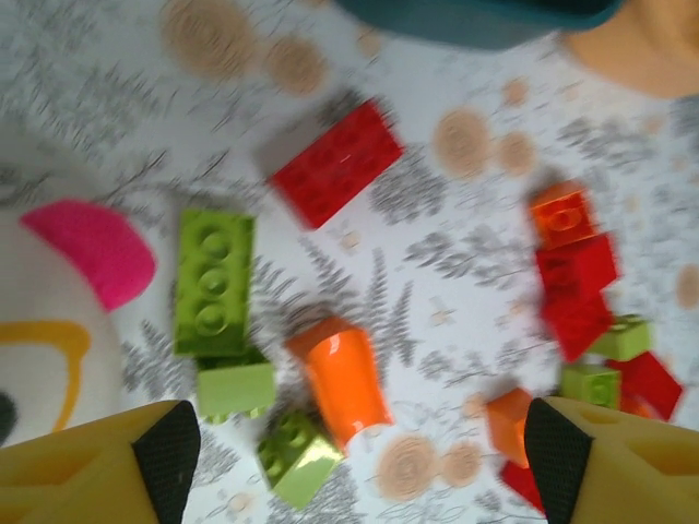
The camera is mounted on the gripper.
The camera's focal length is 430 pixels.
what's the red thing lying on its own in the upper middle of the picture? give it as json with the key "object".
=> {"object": "red toy brick"}
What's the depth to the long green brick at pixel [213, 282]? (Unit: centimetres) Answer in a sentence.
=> The picture puts the long green brick at pixel [213, 282] at a depth of 18.8 cm.
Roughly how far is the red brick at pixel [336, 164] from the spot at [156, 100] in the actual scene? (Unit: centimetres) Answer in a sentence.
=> distance from the red brick at pixel [336, 164] to the spot at [156, 100] is roughly 8.3 cm
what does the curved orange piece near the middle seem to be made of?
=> it looks like it's made of shiny hard plastic.
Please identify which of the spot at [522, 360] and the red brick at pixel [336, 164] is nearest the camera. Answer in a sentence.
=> Looking at the spot at [522, 360] and the red brick at pixel [336, 164], what sits nearer the lens is the red brick at pixel [336, 164].
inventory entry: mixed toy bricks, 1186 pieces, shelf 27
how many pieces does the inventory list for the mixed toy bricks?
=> 1186 pieces
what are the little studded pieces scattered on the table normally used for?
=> they're toy bricks that get snapped together to build things.
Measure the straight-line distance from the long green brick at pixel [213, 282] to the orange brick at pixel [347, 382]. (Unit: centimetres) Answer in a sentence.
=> distance from the long green brick at pixel [213, 282] to the orange brick at pixel [347, 382] is roughly 7.8 cm
